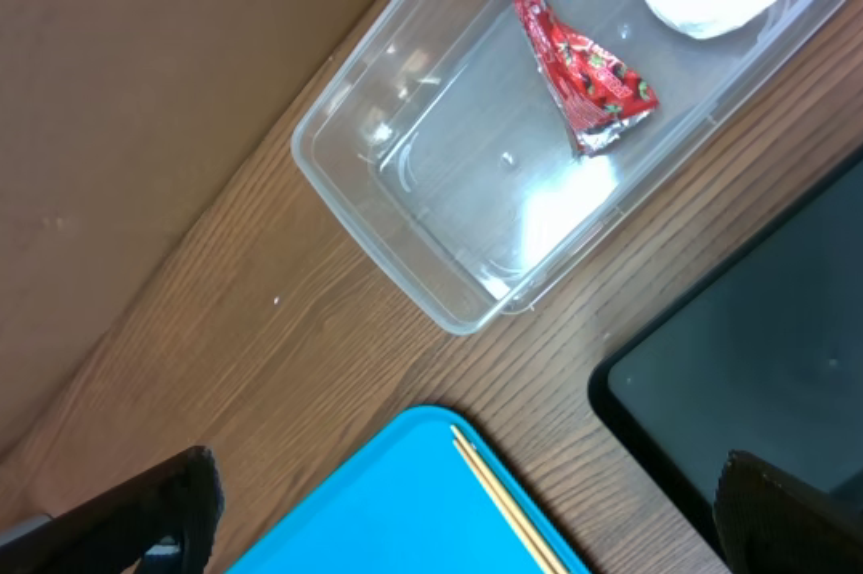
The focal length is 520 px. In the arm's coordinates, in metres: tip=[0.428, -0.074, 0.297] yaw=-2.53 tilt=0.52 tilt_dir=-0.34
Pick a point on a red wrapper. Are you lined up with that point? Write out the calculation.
Red wrapper: pixel (603, 95)
Going straight down, the gripper lands at: (598, 327)
Error right in the image: about 0.005 m
Error up in the image: about 0.167 m
Image right, in the arm's axes = (cos(yaw), sin(yaw)) = (cos(-2.53), sin(-2.53)) = (-0.819, -0.574)
Image up, in the arm's axes = (-sin(yaw), cos(yaw)) = (0.574, -0.819)
Move = error right * image right + error up * image up = 0.005 * (-0.819, -0.574) + 0.167 * (0.574, -0.819) = (0.092, -0.140) m
Goal = tip + move = (0.428, -0.074) + (0.092, -0.140) = (0.520, -0.214) m
Distance to move = sqrt(0.092^2 + (-0.140)^2) = 0.168 m
Lined up (within 0.02 m)? 0.168 >= 0.02, so no
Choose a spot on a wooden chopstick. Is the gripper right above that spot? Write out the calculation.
Wooden chopstick: pixel (493, 491)
Going straight down, the gripper lands at: (598, 327)
Error right in the image: about -0.081 m
Error up in the image: about -0.133 m
Image right, in the arm's axes = (cos(yaw), sin(yaw)) = (cos(-2.53), sin(-2.53)) = (-0.819, -0.574)
Image up, in the arm's axes = (-sin(yaw), cos(yaw)) = (0.574, -0.819)
Move = error right * image right + error up * image up = -0.081 * (-0.819, -0.574) + (-0.133) * (0.574, -0.819) = (-0.010, 0.155) m
Goal = tip + move = (0.428, -0.074) + (-0.010, 0.155) = (0.418, 0.081) m
Distance to move = sqrt((-0.010)^2 + 0.155^2) = 0.155 m
Lined up (within 0.02 m)? 0.155 >= 0.02, so no
